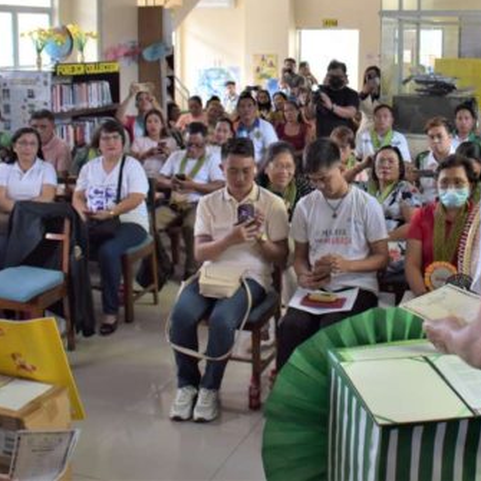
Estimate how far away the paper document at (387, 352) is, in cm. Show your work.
Endpoints: (336, 354), (435, 347)
Real size ≈ 24.4 cm
Size in pixels = √((435 − 336)² + (354 − 347)²) = 99 px
Focal length ≈ 820 px
Depth = focal length × real size ÷ size in pixels = 820 × 24.4 ÷ 99 = 202.1 cm
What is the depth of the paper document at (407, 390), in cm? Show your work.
Endpoints: (342, 365), (472, 415)
Real size ≈ 31.2 cm
Size in pixels = √((472 − 342)² + (415 − 365)²) = 139 px
Depth = focal length × real size ÷ size in pixels = 820 × 31.2 ÷ 139 = 184.1 cm
